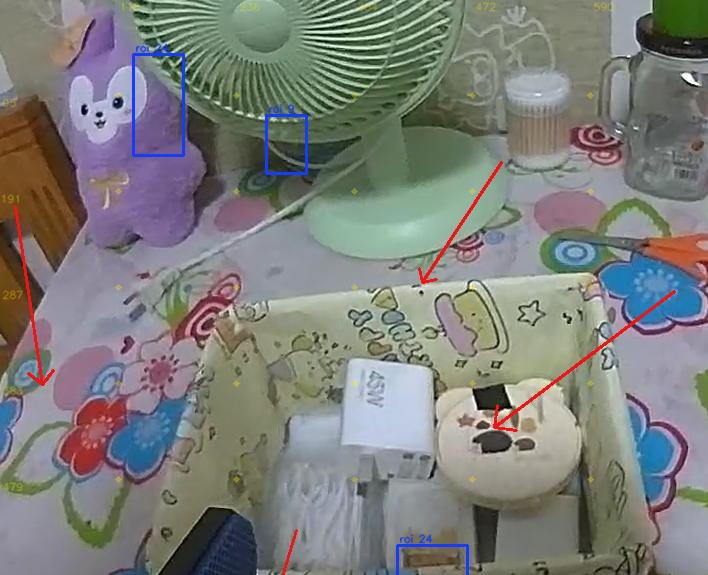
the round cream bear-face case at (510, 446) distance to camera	12.1 in.
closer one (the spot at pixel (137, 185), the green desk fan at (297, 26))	The green desk fan at (297, 26).
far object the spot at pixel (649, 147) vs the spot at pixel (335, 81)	The spot at pixel (649, 147).
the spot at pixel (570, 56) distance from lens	22.0 in.
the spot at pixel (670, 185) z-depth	18.5 in.
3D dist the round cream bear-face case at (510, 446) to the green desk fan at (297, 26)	9.9 in.
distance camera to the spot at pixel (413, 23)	13.5 in.
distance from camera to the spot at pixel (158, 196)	22.2 in.
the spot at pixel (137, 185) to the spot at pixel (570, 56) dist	16.0 in.
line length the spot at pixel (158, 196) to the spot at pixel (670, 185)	17.0 in.
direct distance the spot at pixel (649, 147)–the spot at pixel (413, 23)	9.0 in.
